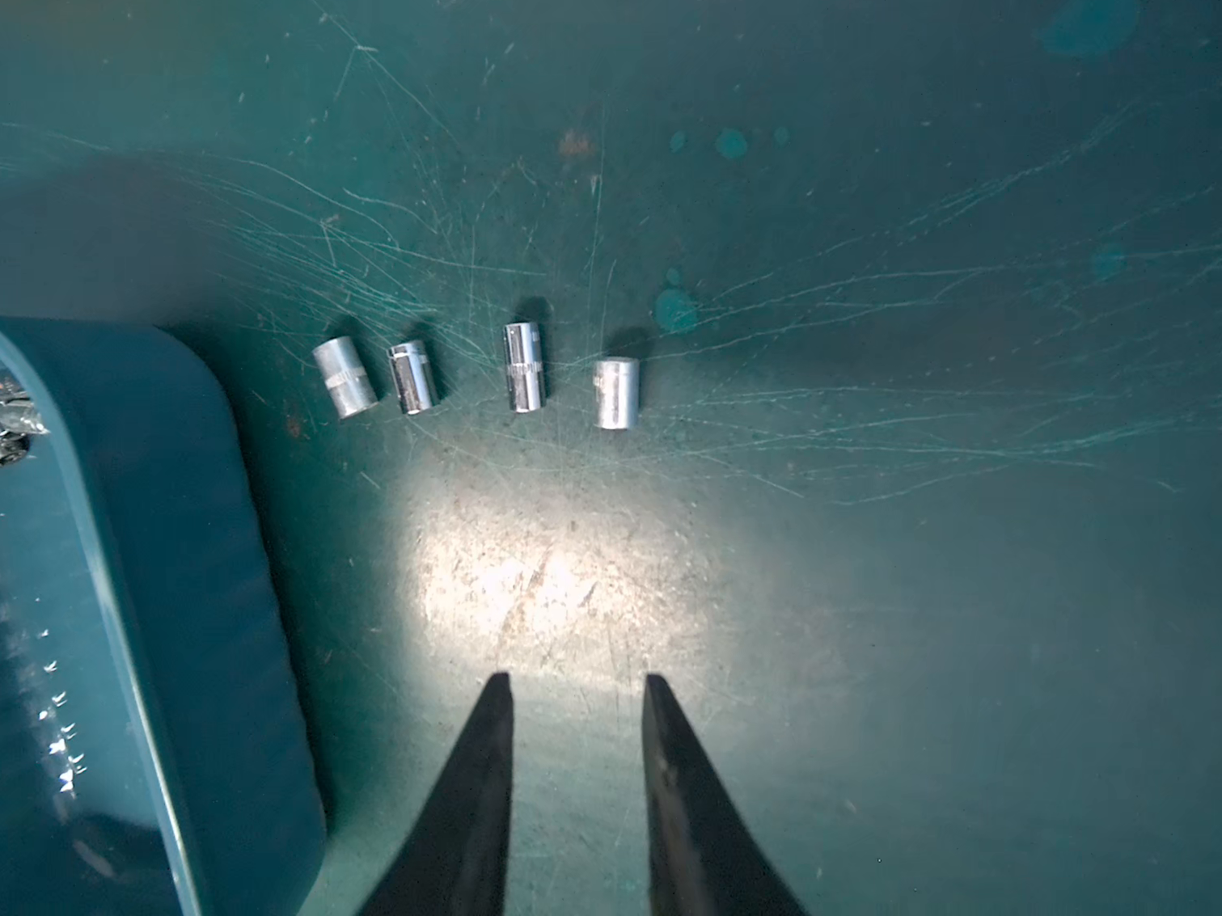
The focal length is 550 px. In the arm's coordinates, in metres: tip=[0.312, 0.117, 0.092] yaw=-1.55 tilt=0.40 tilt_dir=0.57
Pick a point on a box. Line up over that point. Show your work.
Box: pixel (166, 493)
Going straight down, the gripper lands at: (619, 553)
Offset right in the image ≈ -0.127 m
Offset up in the image ≈ 0.022 m
Image right, in the arm's axes = (cos(yaw), sin(yaw)) = (cos(-1.55), sin(-1.55)) = (0.021, -1.000)
Image up, in the arm's axes = (-sin(yaw), cos(yaw)) = (1.000, 0.021)
Move = offset right × image right + offset up × image up = -0.127 × (0.021, -1.000) + 0.022 × (1.000, 0.021) = (0.019, 0.127) m
New position = tip + move = (0.312, 0.117) + (0.019, 0.127) = (0.331, 0.244) m
Distance to move = √(0.019² + 0.127²) = 0.128 m
Lined up before moving (within 0.02 m)? 0.128 ≥ 0.02, so no
